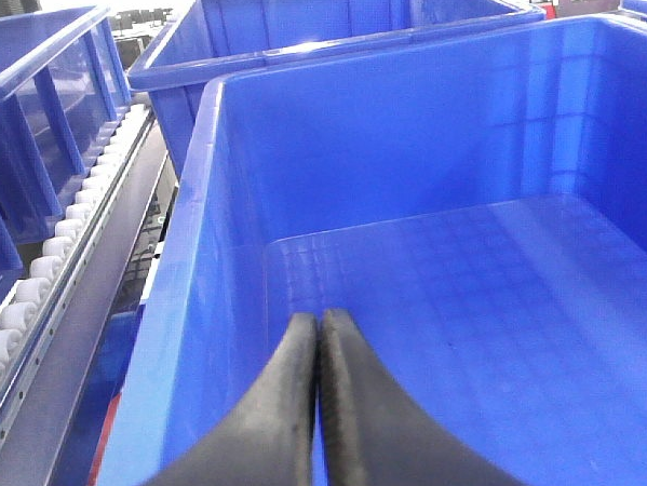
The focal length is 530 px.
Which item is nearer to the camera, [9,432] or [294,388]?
[294,388]

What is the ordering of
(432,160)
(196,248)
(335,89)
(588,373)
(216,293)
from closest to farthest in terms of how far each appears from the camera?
(196,248) < (216,293) < (588,373) < (335,89) < (432,160)

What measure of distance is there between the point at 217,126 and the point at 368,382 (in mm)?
268

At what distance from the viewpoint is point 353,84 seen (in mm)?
422

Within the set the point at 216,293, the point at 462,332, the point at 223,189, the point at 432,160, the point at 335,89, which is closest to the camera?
the point at 216,293

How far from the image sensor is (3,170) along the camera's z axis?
512 millimetres

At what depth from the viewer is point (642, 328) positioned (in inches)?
14.11

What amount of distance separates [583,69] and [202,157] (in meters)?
0.33

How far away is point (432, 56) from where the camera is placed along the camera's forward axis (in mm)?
417

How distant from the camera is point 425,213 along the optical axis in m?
0.50

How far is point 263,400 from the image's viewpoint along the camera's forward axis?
83 millimetres

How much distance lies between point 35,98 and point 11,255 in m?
0.18

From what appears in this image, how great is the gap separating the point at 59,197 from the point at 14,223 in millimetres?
65

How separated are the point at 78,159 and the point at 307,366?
25.62 inches

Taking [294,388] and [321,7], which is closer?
[294,388]

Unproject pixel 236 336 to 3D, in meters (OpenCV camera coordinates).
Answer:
(-0.044, 0.047, 0.270)

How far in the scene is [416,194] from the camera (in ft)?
1.60

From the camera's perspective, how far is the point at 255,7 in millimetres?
801

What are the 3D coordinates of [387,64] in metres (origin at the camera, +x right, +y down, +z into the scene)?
(0.051, -0.143, 0.417)

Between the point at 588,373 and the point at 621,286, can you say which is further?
the point at 621,286

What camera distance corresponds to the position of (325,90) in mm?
423

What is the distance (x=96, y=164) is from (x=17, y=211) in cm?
20.0

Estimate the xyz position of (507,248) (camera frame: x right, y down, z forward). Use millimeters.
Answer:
(154, 5, 446)
